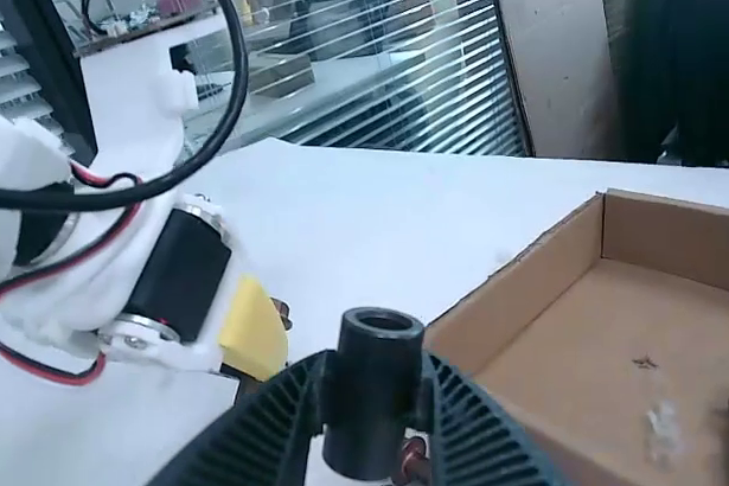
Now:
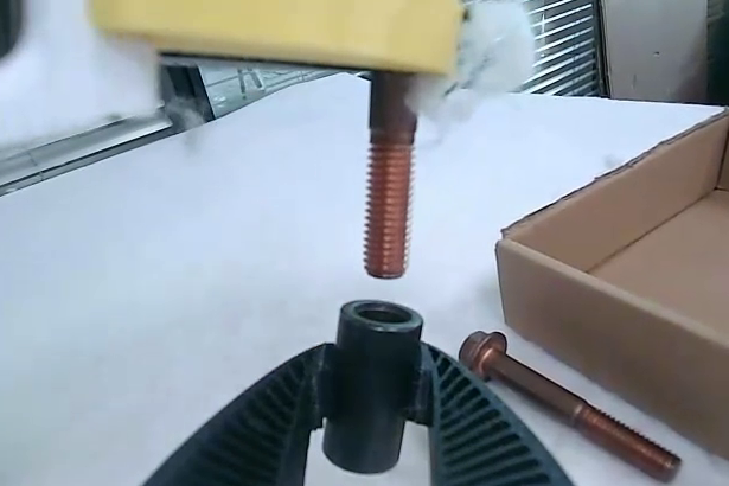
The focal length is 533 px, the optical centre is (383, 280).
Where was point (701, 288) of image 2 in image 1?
[588, 364]
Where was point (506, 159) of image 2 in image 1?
[424, 234]
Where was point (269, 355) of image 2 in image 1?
hidden
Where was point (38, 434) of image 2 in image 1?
out of view
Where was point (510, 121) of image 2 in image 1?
[426, 190]
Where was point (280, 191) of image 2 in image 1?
hidden
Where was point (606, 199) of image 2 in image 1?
[501, 292]
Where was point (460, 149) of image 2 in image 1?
[382, 226]
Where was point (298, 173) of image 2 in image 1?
hidden
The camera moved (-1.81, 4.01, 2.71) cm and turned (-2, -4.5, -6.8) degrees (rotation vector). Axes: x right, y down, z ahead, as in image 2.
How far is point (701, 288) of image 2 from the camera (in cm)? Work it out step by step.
Match in image 1: (588, 364)
Lens distortion: small
Without the rotation = (588, 364) rotated by (2, 4.5, 6.8) degrees = (625, 374)
Parallax in y = 374 − 288 = 86 px
Pixels from centre = 374 − 280 = 94 px
Depth = (focal length × move down − pixels from centre × move ahead) / parallax = (533 × 4.01 − 94 × 2.71) / 86 = (2137.33 − 254.74) / 86 = 1882.59 / 86 = 21.9 cm
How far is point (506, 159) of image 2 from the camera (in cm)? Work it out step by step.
Match in image 1: (424, 234)
Lens distortion: small
Without the rotation = (424, 234) rotated by (2, 4.5, 6.8) degrees = (473, 222)
Parallax in y = 222 − 159 = 63 px
Pixels from centre = 222 − 280 = -58 px
Depth = (focal length × move down − pixels from centre × move ahead) / parallax = (533 × 4.01 − (-58) × 2.71) / 63 = (2137.33 − (-157.18)) / 63 = 2294.51 / 63 = 36.4 cm
